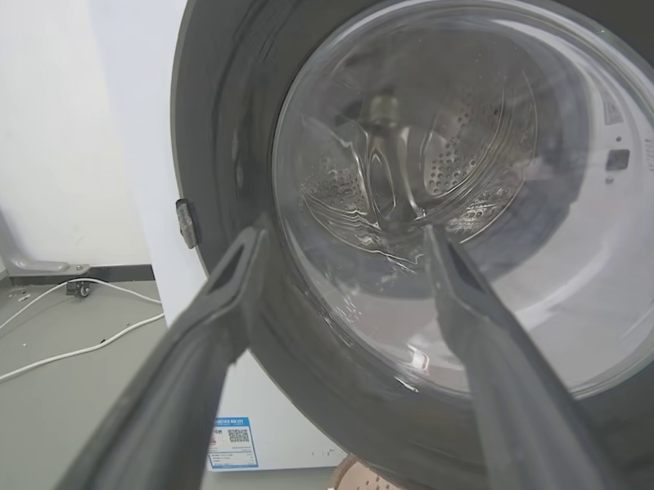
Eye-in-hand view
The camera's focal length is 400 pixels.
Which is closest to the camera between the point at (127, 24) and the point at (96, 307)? The point at (127, 24) sits closer.
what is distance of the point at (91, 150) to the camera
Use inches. About 39.1 inches from the camera.
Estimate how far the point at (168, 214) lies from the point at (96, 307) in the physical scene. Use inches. approx 32.4 inches
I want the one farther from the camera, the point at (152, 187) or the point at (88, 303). It would be the point at (88, 303).
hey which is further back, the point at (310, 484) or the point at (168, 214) The point at (310, 484) lies farther out.
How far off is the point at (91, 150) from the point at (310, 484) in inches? It comes to 34.9 inches.
